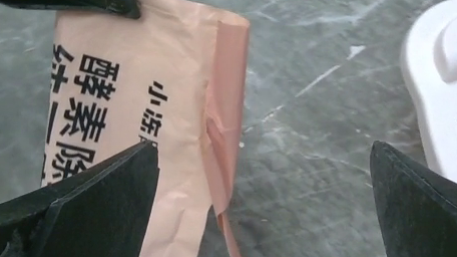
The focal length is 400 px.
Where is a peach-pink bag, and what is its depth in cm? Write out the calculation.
Pixel: (159, 77)
Endpoints: (46, 140), (238, 139)
Span in pixels = sqrt((238 - 46)**2 + (140 - 139)**2) = 192 px
True span ~ 11.5 cm
Distance from the camera = focal length * true span / span in pixels = 400 * 11.5 / 192 = 24.0 cm
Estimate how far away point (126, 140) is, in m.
0.23
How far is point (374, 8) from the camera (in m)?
0.45
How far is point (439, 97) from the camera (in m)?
0.30
